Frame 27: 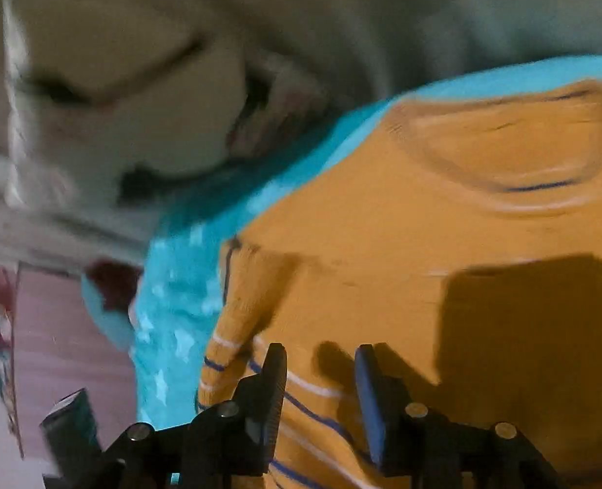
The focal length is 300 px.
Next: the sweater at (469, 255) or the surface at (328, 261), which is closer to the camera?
The sweater at (469, 255)

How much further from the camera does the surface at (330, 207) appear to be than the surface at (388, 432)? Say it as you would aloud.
Five inches

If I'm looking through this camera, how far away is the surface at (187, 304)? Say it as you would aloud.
Fourteen inches

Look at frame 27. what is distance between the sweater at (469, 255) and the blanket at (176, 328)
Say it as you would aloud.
Fourteen inches

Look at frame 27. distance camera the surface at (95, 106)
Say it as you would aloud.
Six inches

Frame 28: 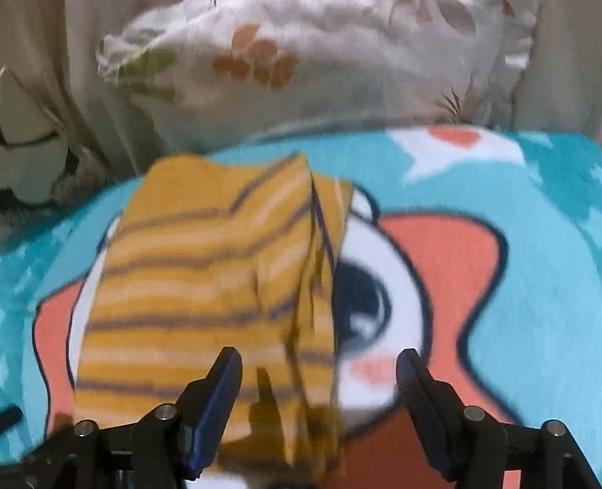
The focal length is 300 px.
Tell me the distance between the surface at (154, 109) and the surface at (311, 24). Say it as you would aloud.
Eight inches

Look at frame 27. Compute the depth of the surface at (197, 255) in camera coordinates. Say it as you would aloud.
Fourteen inches

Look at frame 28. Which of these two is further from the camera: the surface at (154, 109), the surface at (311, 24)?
The surface at (154, 109)

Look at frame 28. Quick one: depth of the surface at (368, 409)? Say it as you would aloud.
Six inches

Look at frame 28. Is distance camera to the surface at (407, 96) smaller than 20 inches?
Yes

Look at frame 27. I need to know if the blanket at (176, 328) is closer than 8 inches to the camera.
No

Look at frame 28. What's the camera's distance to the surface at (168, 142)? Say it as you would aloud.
Fourteen inches

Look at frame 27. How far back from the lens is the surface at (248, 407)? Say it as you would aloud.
Three inches

